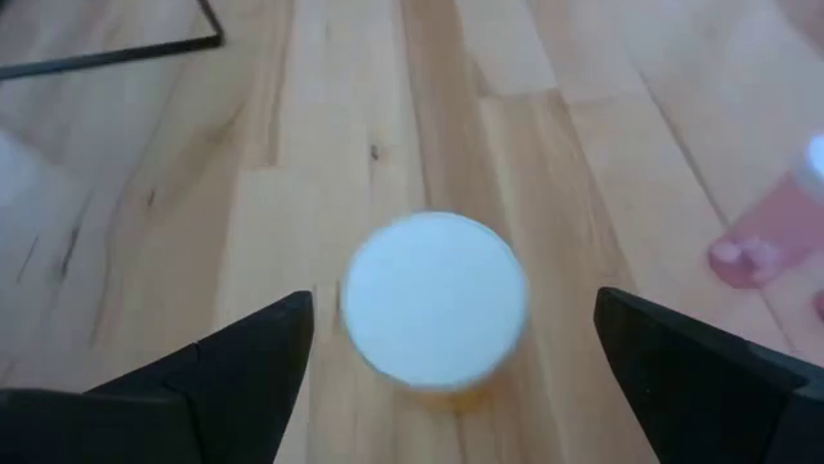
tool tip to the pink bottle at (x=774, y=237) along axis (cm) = 4
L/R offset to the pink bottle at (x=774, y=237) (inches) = right: 4
